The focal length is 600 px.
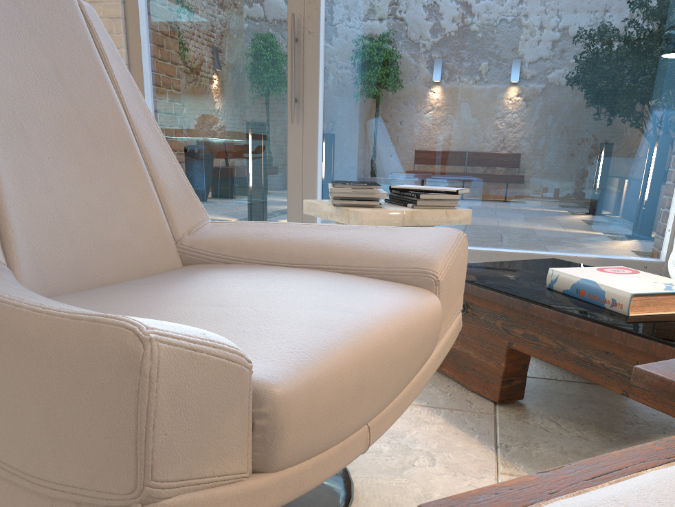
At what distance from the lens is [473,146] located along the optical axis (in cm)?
326

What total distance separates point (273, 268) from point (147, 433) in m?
0.83

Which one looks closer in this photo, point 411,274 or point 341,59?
point 411,274

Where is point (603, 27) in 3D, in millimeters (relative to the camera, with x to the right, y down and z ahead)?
(1253, -1039, 3054)

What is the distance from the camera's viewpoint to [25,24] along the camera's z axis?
51.6 inches

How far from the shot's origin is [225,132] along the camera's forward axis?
356cm

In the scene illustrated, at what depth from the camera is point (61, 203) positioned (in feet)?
4.08

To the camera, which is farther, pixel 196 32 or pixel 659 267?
pixel 196 32

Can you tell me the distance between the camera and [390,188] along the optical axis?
2.47 metres

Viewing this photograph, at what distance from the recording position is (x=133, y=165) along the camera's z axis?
4.64 ft

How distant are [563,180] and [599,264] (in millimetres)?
467

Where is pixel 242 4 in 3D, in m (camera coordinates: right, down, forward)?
(-0.50, -1.28, 3.44)

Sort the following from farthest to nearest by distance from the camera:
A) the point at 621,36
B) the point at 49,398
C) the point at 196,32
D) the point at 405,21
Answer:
the point at 196,32 → the point at 405,21 → the point at 621,36 → the point at 49,398

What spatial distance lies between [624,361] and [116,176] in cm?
121

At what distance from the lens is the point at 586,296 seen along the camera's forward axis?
60.9 inches

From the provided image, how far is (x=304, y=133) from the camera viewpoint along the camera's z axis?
3.40 meters

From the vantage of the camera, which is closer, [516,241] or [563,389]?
[563,389]

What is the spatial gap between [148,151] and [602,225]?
248 centimetres

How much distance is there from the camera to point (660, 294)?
1.43 m

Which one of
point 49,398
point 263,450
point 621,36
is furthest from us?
point 621,36

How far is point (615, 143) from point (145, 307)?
9.04ft

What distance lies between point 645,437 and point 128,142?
148 cm

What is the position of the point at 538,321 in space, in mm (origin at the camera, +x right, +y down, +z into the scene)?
(530, 178, 1569)
